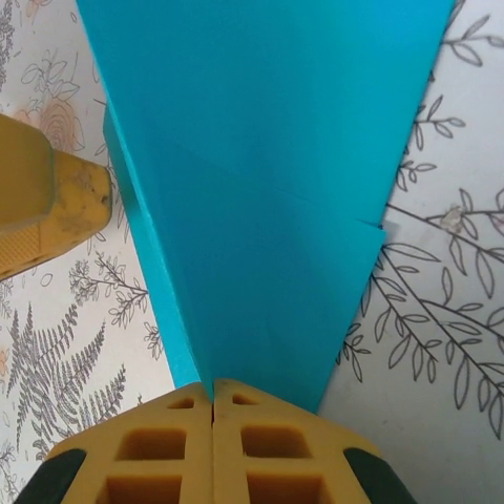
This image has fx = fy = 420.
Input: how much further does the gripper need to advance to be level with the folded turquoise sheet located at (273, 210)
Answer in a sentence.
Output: To be level with the folded turquoise sheet located at (273, 210), the gripper must still advance 1.1 centimeters.
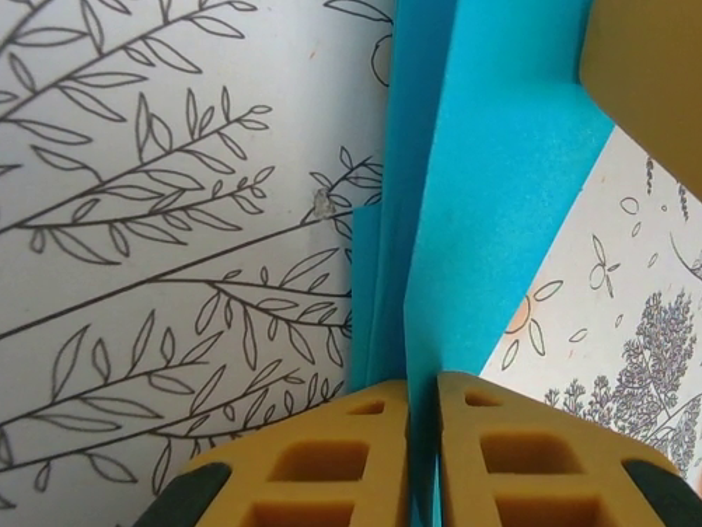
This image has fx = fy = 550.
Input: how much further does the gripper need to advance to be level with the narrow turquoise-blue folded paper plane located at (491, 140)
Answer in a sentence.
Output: To be level with the narrow turquoise-blue folded paper plane located at (491, 140), the gripper must still advance 1.8 centimeters.
